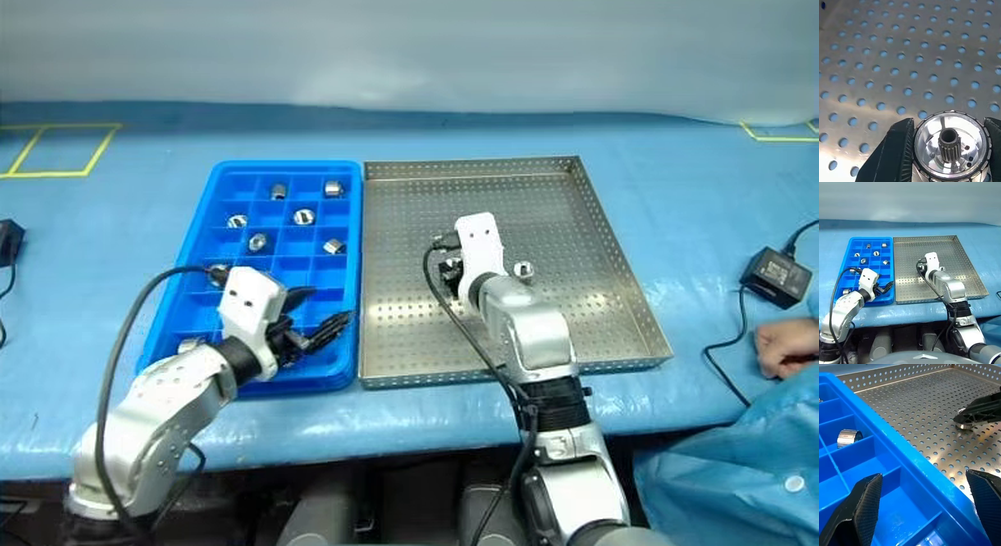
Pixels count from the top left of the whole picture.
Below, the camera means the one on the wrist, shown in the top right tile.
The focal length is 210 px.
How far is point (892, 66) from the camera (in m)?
0.17
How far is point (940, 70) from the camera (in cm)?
16.6
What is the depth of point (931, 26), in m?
0.19
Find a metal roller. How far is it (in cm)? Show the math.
Pixel: (950, 159)
Opposite edges: (913, 153), (989, 153)
Size in pixels = 989 - 913 = 76 px
True size ≈ 3.1 cm
Depth = focal length · true size / size in pixels = 210 · 3.1 / 76 = 8.6 cm
